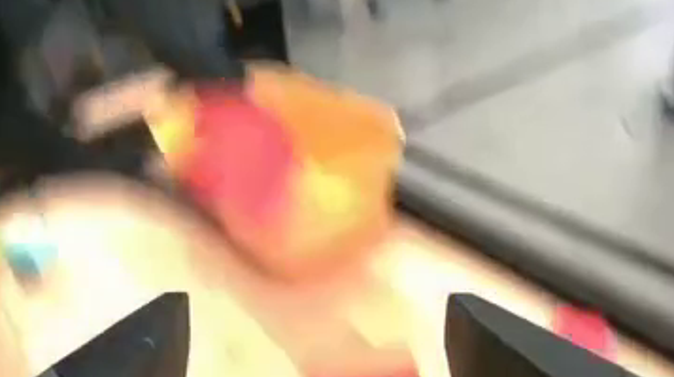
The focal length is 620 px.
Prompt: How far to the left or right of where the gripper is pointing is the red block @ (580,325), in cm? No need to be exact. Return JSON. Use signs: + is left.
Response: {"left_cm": -18}

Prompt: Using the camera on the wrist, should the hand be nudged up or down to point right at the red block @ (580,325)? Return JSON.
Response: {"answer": "down"}

